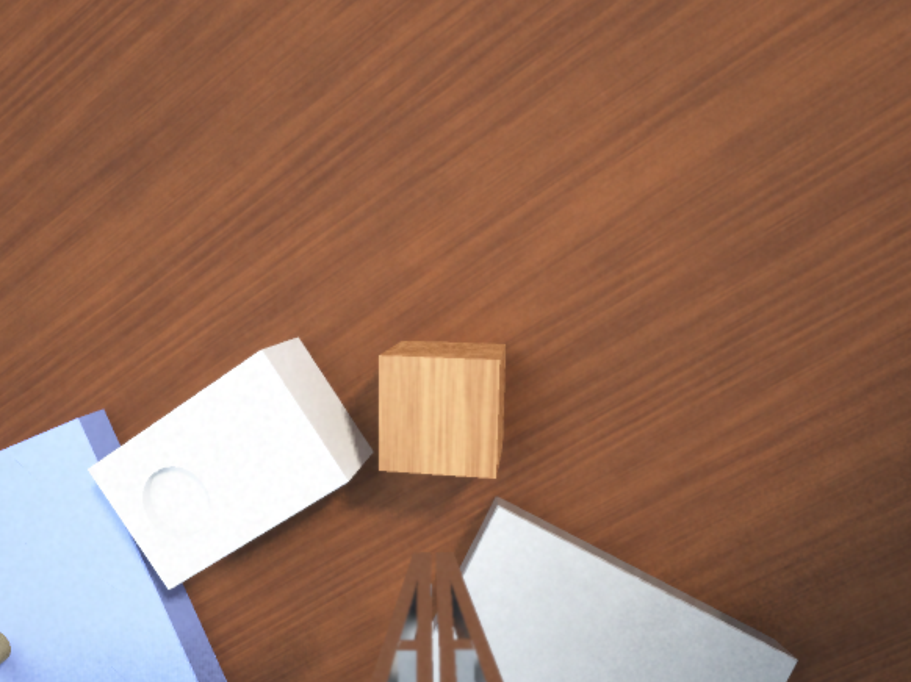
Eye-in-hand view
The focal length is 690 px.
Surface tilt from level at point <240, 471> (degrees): 0
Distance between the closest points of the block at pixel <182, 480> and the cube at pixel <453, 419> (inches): 0.4
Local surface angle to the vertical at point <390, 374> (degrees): 90
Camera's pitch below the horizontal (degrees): 80
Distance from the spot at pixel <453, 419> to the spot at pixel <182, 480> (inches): 3.5
